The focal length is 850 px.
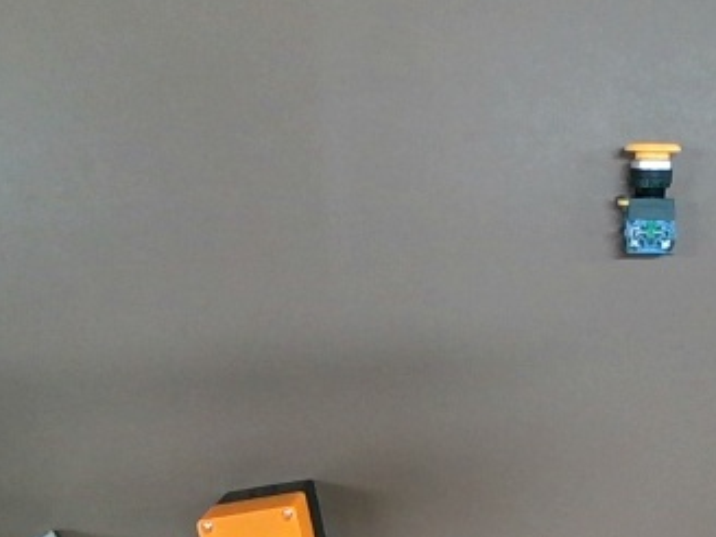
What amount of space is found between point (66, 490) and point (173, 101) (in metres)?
0.309

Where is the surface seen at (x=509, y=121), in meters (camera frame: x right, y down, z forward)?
(0.109, -0.105, 0.608)

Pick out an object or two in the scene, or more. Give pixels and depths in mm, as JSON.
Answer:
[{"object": "yellow-orange-capped button", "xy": [649, 204], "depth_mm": 568}]

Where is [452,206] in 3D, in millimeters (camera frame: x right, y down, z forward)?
(70, -45, 619)

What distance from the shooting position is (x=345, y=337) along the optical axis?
638mm

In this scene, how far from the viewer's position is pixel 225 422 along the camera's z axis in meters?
0.658

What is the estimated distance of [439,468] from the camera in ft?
2.076

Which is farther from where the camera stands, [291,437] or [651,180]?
[291,437]

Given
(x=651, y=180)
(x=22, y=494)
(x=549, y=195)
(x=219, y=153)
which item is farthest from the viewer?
(x=22, y=494)

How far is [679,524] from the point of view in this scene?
604 mm

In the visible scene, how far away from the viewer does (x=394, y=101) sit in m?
0.621

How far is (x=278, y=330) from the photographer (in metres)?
0.647

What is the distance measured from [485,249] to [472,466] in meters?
0.164

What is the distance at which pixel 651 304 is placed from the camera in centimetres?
59.8

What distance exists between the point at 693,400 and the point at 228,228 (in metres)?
0.368

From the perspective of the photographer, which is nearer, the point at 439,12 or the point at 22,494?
the point at 439,12

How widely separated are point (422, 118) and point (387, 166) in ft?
0.139

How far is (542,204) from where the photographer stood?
608mm
